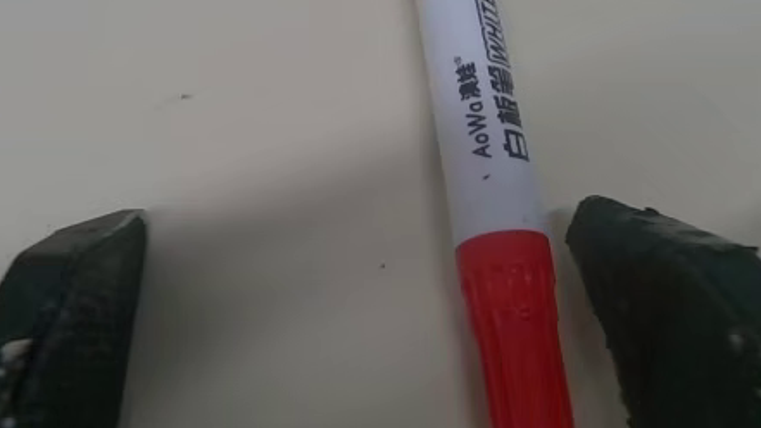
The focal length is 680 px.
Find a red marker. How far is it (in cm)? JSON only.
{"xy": [503, 245], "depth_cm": 9.8}
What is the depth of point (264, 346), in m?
0.100
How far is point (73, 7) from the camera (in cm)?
13.3
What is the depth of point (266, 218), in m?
0.111
